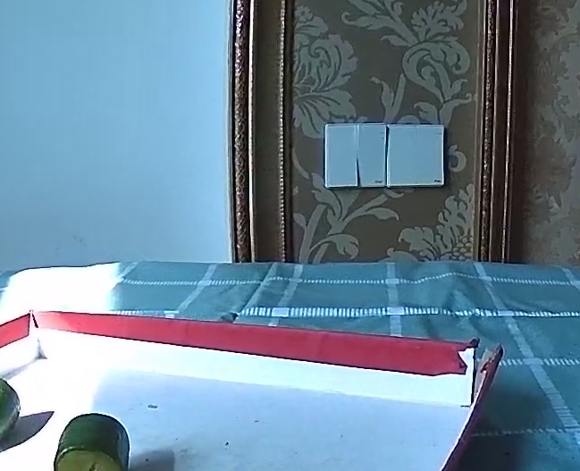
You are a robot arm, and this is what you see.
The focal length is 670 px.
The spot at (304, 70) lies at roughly 0.91 m from the camera.
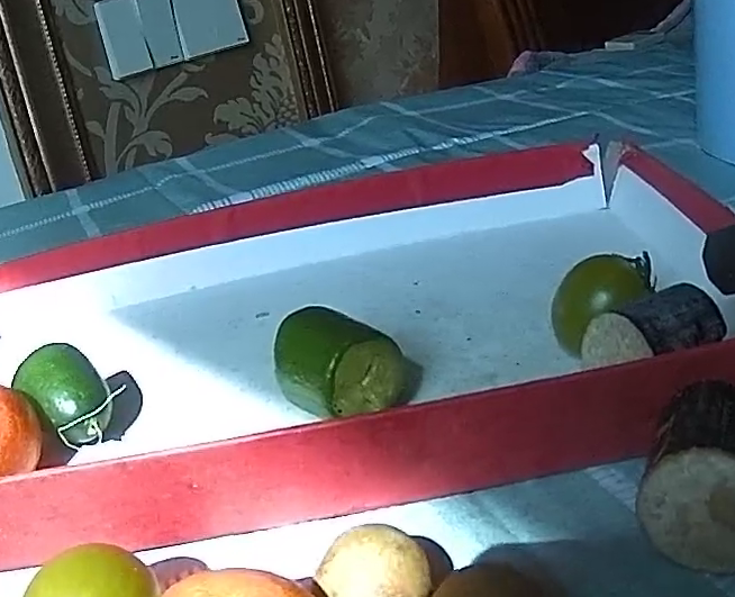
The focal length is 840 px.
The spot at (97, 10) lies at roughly 0.83 m from the camera.
